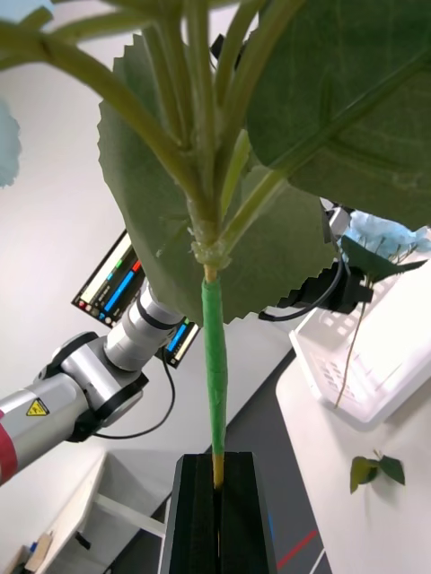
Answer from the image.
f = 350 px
If you measured straight from the surface at (94,108) to the surface at (298,539) with a ruler, what would you get (meters)? Digits only. Answer: 2.48
Which object has the greater depth, the surface at (71,248) or the surface at (298,539)? Answer: surface at (71,248)
What's the camera depth reading for the surface at (197,438) (meters)? Digits only. Answer: 2.82
